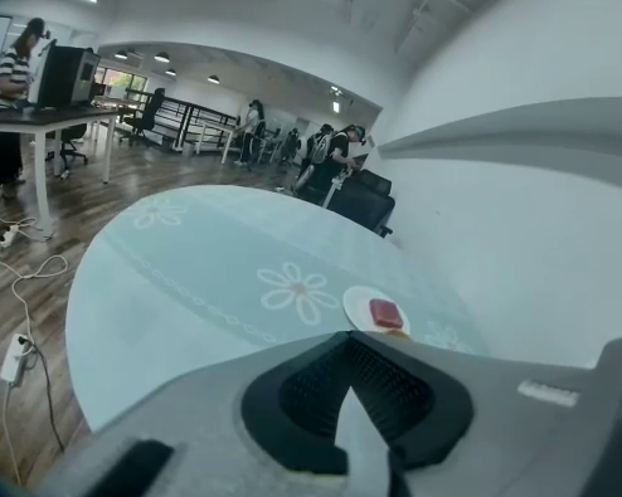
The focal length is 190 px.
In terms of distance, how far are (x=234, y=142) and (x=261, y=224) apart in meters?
5.39

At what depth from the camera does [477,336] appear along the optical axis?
0.42 metres

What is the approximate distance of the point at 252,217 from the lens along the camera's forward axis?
1.787ft

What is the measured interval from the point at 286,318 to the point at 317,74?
3.70m

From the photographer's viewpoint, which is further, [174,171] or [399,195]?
[174,171]

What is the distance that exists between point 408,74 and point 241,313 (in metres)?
3.95

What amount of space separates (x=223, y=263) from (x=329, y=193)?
80.50 inches

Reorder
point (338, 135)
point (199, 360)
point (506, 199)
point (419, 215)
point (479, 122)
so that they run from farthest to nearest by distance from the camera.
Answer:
point (338, 135), point (419, 215), point (479, 122), point (506, 199), point (199, 360)

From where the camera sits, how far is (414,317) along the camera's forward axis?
0.41 metres

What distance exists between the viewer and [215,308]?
0.26 metres

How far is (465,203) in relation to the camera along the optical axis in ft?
2.38

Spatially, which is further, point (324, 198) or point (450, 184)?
point (324, 198)

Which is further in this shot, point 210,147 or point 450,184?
point 210,147

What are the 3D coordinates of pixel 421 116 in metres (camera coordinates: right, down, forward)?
(0.913, -1.151, 1.251)

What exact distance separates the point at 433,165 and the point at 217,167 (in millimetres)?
3650

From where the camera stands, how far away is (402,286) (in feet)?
1.75

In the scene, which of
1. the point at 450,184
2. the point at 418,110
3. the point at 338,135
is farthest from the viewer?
the point at 338,135

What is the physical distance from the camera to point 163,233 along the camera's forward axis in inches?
13.01

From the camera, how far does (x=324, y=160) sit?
2.28 metres

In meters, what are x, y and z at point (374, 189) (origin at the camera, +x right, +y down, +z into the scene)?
(0.591, -0.563, 1.670)

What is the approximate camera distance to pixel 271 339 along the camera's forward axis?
0.828 feet

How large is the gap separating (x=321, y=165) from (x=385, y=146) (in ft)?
3.12

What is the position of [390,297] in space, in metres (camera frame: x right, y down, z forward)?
(0.203, 0.129, 0.452)
